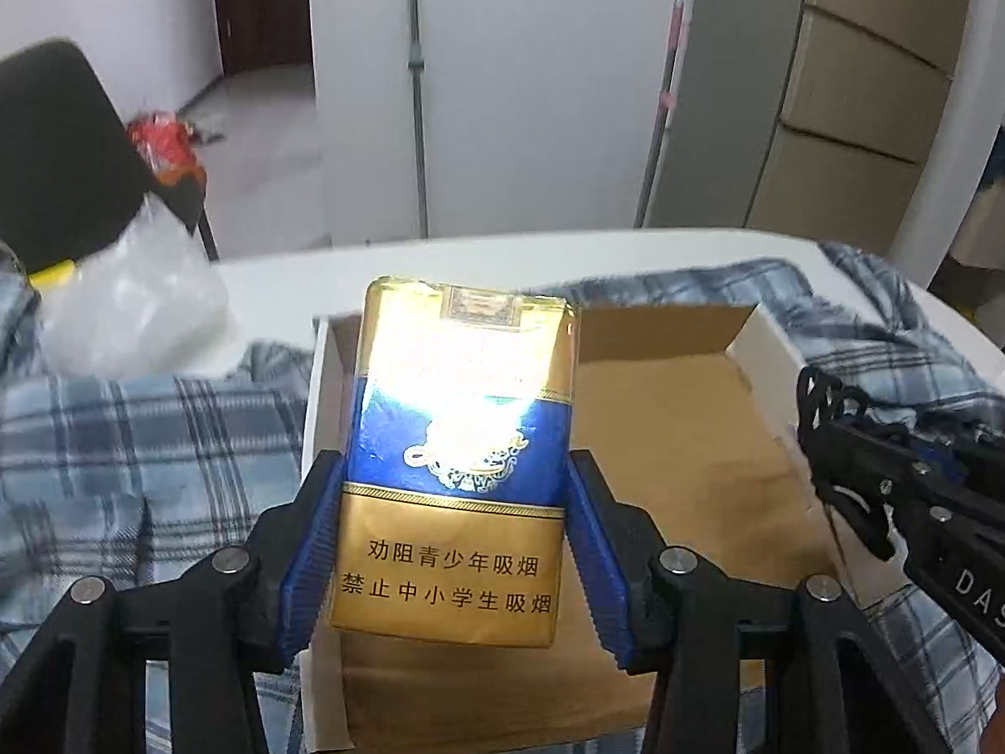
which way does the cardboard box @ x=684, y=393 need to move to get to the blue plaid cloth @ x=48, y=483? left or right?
Left

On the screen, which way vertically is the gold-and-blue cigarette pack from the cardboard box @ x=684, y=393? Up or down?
Down

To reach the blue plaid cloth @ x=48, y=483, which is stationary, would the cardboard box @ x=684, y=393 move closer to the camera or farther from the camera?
Closer

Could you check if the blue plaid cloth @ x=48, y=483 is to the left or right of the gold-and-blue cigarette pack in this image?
Left

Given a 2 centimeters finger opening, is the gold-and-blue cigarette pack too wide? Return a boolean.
True

